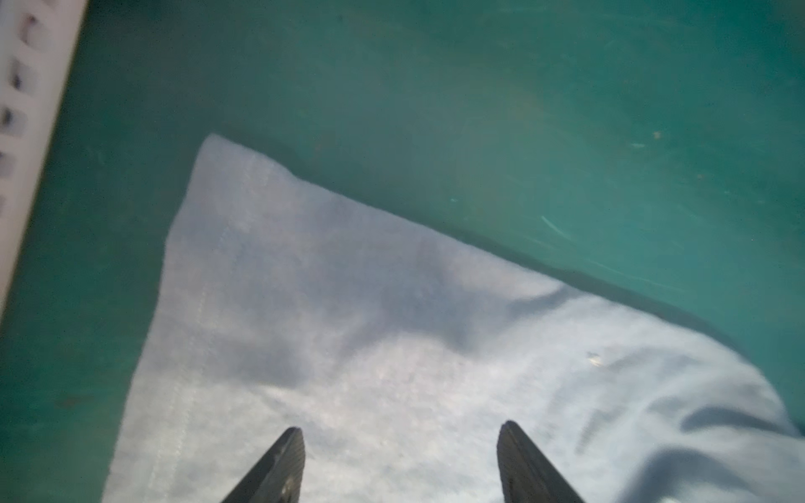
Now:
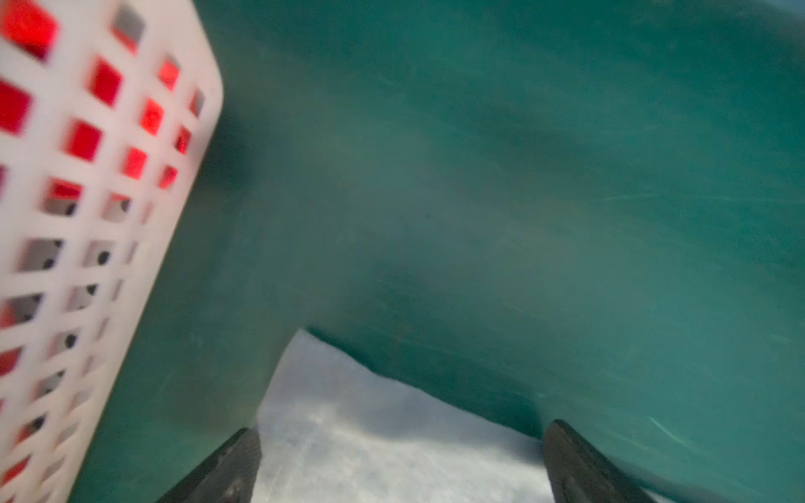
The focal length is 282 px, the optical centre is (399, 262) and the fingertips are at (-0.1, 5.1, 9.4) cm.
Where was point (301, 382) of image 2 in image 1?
[220, 185]
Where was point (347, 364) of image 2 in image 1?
[266, 164]
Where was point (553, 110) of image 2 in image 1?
out of view
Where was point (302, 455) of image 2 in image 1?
[230, 261]
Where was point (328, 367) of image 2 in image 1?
[246, 168]
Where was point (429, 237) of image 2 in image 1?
[340, 40]
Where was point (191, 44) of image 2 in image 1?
out of view
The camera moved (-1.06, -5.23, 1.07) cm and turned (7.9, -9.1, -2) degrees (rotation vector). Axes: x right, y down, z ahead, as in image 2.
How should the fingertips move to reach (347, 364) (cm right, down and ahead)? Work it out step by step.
Match in image 1: (266, 164)
Lens distortion: small, but non-square pixels can throw off triangulation
Depth ≈ 10.2 cm
Right of the camera ≈ -1.9 cm
Down from the camera ≈ 3.4 cm
Offset = (right, down, depth) − fingertips = (-1.9, 3.4, 10.2) − (-0.1, 5.1, 9.4) = (-1.8, -1.7, 0.8) cm
Between the fingers? maybe
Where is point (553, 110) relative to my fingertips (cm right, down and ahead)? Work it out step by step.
Match in image 1: out of view, so can't triangulate
Depth ≈ 10.1 cm
Right of the camera ≈ 5.5 cm
Down from the camera ≈ -5.1 cm
Offset = (right, down, depth) − fingertips = (5.5, -5.1, 10.1) − (-0.1, 5.1, 9.4) = (5.6, -10.2, 0.7) cm
Between the fingers? no
